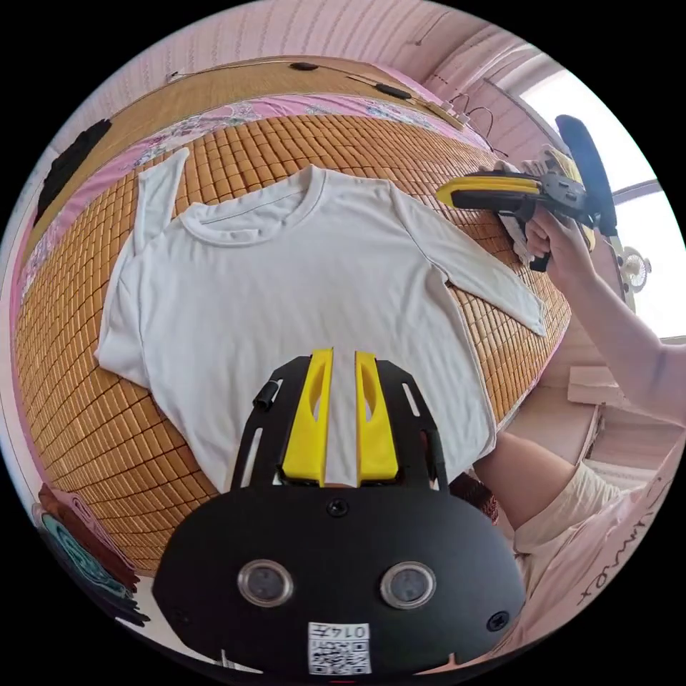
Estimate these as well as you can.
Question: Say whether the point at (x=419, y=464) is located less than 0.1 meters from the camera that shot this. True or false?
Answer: True.

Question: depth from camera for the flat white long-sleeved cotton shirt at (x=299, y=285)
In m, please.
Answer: 0.261 meters.

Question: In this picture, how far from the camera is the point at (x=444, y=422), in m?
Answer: 0.324 meters.

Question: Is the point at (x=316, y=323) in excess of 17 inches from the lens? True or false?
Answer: False.

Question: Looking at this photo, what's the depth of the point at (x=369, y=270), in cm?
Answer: 29.3 centimeters.

